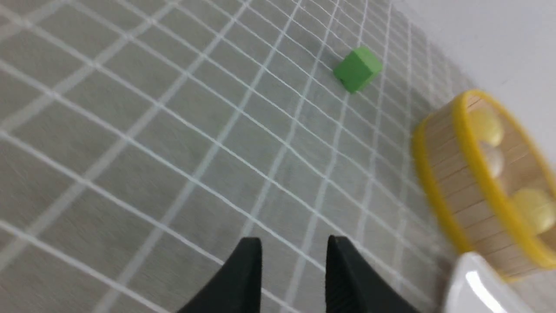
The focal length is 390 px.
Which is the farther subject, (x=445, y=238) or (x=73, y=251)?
(x=445, y=238)

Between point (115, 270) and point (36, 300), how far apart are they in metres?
0.033

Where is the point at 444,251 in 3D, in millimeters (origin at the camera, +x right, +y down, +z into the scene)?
(155, 86, 375)

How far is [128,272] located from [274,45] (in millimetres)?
268

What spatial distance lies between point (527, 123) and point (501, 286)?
1.910ft

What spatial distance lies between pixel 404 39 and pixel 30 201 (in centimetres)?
60.5

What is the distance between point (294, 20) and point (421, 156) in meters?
0.207

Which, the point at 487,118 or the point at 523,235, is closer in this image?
the point at 523,235

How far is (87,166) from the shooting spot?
19.7cm

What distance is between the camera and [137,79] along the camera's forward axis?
0.252 m

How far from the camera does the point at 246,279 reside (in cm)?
8.8

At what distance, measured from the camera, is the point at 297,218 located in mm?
271

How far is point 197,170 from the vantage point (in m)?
0.238

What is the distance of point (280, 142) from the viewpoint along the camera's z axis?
0.996 ft

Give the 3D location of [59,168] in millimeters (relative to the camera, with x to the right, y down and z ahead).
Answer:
(-105, 3, 188)

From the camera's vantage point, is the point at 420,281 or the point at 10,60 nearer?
the point at 10,60

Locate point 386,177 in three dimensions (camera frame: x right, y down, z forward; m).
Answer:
(0.101, 0.015, 0.374)

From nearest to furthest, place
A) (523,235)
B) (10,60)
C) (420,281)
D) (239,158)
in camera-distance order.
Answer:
(10,60), (239,158), (420,281), (523,235)

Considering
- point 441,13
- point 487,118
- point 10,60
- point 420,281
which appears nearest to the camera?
point 10,60

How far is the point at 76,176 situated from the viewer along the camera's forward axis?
19.0cm

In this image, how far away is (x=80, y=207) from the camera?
0.183m

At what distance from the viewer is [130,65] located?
10.14 inches

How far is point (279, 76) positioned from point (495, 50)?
0.601 m
